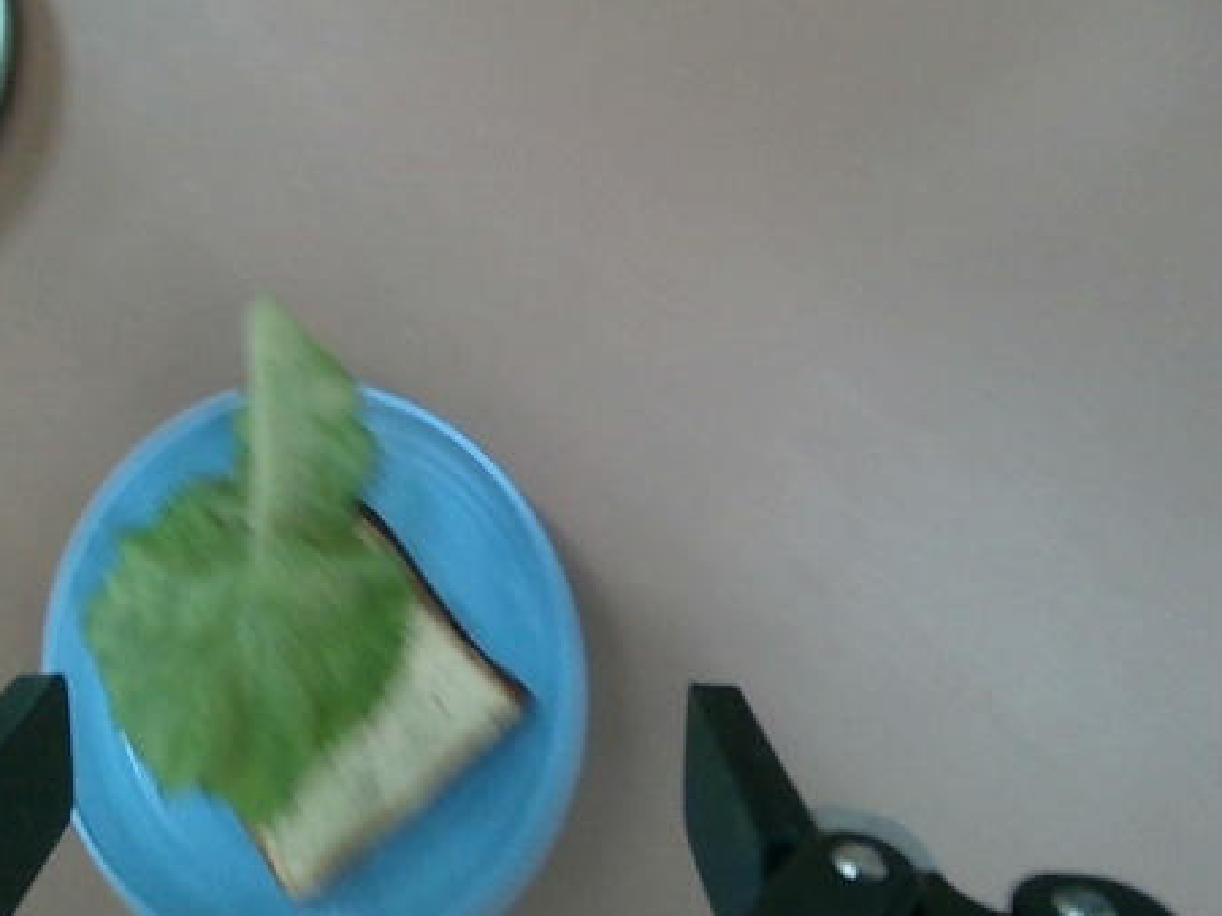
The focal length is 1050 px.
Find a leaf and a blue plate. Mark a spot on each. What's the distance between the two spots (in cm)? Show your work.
Leaf: at (247, 621), depth: about 35.4 cm
Blue plate: at (182, 863), depth: about 36.5 cm
Difference in the image plane: about 9.2 cm
Depth difference = 36.5 - 35.4 = 1.1 cm
Straight-line distance = sqrt(difference in the image plane^2 + depth difference^2) = sqrt(9.2^2 + 1.1^2) = 9.3 cm
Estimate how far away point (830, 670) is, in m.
0.34
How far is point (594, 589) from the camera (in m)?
0.36
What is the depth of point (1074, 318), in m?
0.34
